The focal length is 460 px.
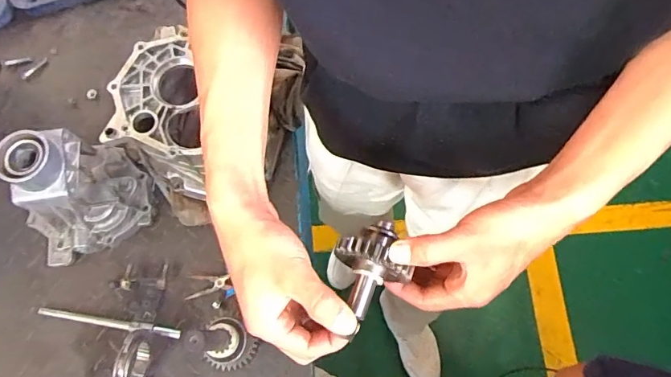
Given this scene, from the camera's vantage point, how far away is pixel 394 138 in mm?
472

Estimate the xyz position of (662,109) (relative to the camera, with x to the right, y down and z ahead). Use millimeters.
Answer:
(217, -52, 306)

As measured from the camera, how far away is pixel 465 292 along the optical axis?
34.0 cm

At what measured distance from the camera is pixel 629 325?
1386 millimetres

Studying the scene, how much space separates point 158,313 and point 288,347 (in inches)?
15.81

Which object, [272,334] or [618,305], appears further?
[618,305]

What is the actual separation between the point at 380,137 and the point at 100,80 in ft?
1.968

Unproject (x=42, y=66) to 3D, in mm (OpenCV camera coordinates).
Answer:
(-521, -217, 804)

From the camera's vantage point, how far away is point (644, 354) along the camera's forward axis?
1361mm

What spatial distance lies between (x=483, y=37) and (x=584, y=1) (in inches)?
2.50

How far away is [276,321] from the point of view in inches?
12.99

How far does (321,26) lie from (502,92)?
16.3 cm

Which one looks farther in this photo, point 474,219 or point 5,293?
point 5,293

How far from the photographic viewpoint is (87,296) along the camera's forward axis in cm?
69.2

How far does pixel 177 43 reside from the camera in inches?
24.20

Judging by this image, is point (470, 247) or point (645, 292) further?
point (645, 292)

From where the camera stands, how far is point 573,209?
321 mm

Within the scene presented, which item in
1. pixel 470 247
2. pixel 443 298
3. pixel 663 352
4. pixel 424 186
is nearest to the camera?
pixel 470 247

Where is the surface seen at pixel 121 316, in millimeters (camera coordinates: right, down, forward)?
(-318, 190, 678)

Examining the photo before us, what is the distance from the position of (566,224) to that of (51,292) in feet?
2.384

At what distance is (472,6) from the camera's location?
296 mm

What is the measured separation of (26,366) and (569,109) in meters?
0.783

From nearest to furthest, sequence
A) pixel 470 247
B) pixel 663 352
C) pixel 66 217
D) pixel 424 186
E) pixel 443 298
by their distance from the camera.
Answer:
1. pixel 470 247
2. pixel 443 298
3. pixel 424 186
4. pixel 66 217
5. pixel 663 352
